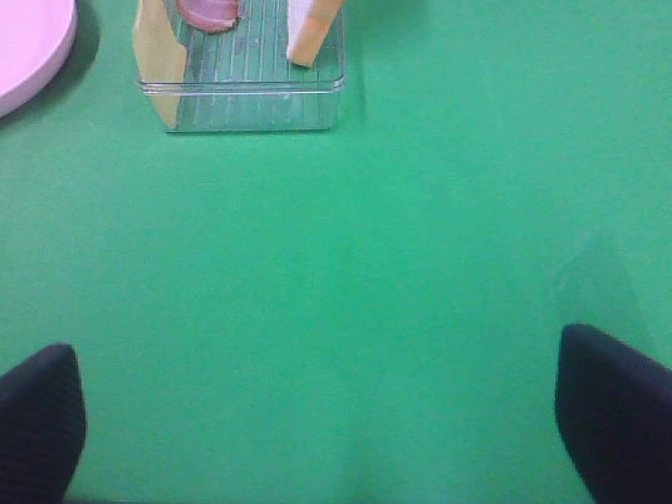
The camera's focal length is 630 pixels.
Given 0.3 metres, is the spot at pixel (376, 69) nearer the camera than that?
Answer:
No
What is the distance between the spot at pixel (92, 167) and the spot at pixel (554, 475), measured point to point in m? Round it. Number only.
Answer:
0.33
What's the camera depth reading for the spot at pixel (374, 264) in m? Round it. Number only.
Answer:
0.38
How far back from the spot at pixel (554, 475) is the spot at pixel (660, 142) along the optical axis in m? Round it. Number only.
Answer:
0.11
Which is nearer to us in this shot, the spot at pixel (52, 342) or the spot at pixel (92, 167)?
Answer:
spot at pixel (52, 342)
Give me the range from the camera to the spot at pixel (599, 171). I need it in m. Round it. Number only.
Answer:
0.42
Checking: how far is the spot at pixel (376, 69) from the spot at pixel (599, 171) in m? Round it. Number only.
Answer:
0.17
